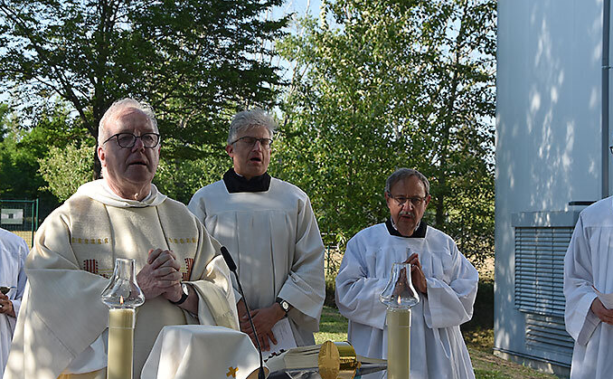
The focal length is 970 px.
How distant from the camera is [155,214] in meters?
4.50

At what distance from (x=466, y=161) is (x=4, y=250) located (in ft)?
42.7

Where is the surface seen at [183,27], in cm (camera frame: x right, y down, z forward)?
(-214, -283, 1680)

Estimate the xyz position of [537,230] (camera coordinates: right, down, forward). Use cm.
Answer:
(310, 54, 1309)

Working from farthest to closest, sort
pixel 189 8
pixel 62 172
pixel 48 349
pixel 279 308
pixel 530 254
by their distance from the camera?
pixel 62 172
pixel 189 8
pixel 530 254
pixel 279 308
pixel 48 349

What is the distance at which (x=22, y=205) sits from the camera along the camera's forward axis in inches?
1578

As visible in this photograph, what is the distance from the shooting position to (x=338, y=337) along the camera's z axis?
51.5 ft

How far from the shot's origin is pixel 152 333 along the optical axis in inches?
165

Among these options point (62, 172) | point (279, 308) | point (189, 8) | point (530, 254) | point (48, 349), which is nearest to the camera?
point (48, 349)

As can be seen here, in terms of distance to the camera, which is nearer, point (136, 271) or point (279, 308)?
point (136, 271)

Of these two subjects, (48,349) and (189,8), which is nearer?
(48,349)

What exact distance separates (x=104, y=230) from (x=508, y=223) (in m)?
10.6

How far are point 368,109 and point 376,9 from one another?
7.36ft

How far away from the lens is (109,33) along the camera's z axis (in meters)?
17.2

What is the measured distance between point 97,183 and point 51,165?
35.7 m

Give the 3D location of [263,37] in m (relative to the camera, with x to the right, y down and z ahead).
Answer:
(-0.81, -2.85, 18.07)

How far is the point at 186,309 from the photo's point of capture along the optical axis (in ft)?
13.8

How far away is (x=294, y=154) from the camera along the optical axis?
18.4 metres

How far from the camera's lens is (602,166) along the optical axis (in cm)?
1200

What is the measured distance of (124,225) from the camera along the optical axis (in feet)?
14.4

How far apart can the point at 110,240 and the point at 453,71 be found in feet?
52.2

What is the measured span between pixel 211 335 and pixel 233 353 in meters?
0.10

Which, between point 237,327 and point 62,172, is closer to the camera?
point 237,327
